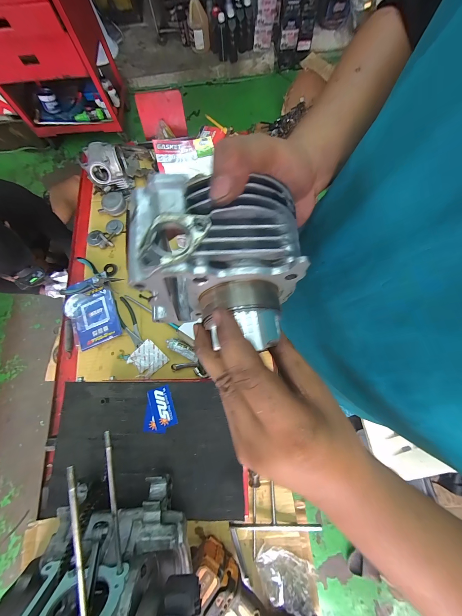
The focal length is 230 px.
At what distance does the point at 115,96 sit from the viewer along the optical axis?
1629 mm

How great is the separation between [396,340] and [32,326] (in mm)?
1855

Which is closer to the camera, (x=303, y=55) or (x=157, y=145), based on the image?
(x=157, y=145)

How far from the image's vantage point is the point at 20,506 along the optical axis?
3.876 ft

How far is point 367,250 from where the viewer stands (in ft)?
0.590

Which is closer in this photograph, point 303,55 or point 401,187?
point 401,187

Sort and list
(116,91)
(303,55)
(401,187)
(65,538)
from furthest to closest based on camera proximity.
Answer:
(303,55), (116,91), (65,538), (401,187)

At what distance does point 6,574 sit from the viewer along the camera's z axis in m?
1.087

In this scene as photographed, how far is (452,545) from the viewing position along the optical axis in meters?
0.148

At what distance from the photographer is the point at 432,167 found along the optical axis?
0.137 meters

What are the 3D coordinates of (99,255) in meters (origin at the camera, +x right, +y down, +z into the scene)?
(-0.406, -0.161, 0.708)

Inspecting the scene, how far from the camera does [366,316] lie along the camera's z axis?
0.185 metres

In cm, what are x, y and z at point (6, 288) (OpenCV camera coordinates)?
(-112.1, -9.7, 114.2)

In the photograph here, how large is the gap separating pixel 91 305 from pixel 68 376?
0.199 m

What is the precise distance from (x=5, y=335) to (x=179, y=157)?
1.571 metres

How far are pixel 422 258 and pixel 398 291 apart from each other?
0.025 meters

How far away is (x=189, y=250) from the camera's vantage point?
13.7 cm

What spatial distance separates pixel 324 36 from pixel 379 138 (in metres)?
2.613

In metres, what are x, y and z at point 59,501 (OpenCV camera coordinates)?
(-0.300, 0.338, 0.400)

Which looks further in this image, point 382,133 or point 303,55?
point 303,55

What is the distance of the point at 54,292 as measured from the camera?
1.249 meters

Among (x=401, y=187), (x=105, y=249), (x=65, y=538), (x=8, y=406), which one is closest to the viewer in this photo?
(x=401, y=187)

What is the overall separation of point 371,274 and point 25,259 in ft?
3.777
